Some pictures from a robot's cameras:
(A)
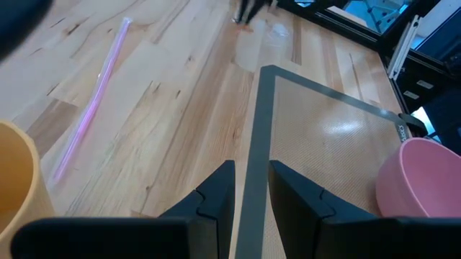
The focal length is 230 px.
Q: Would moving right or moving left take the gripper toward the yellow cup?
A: left
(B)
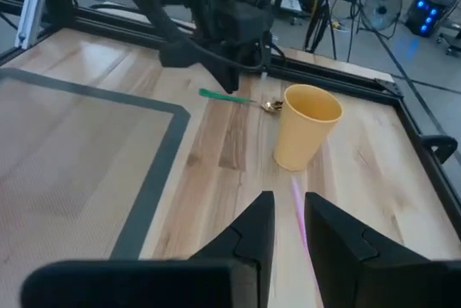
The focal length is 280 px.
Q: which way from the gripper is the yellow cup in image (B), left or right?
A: right
